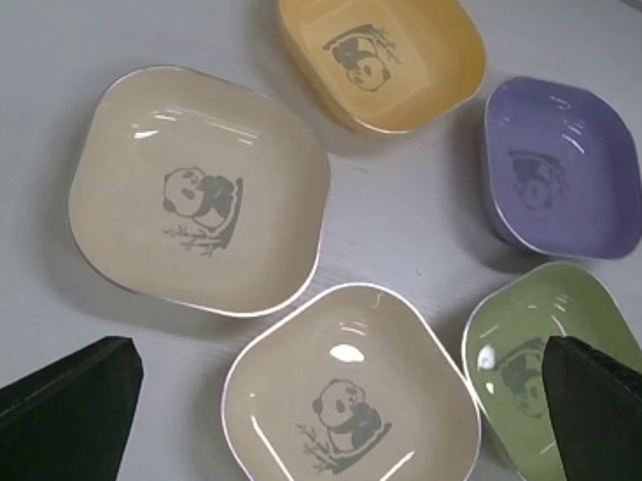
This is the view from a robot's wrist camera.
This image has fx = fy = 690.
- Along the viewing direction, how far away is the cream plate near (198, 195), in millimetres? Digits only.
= 422
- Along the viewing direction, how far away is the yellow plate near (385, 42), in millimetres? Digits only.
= 512
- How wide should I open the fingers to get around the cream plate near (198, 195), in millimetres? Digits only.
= 143
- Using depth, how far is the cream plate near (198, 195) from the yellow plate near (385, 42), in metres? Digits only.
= 0.194
